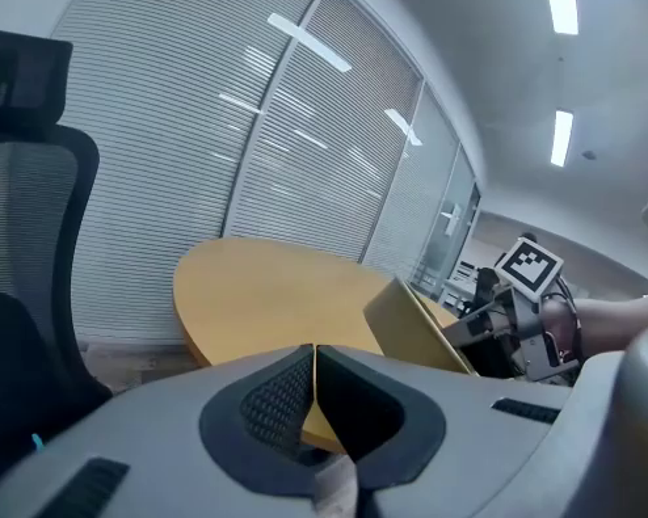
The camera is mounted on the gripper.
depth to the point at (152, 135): 2.0 ft
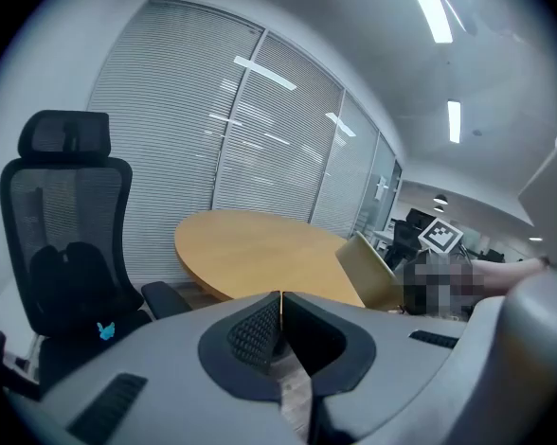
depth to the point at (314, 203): 6.1 ft
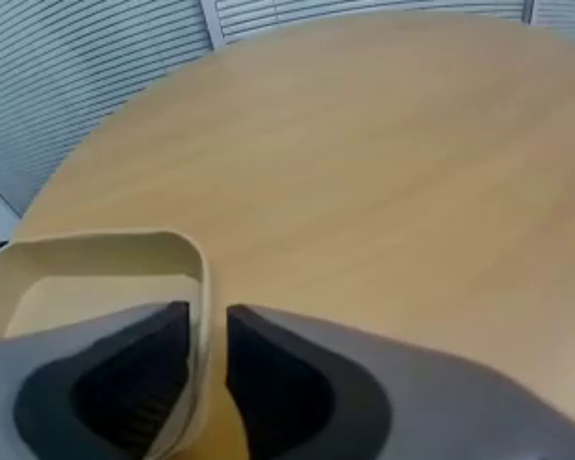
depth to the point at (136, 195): 0.8 ft
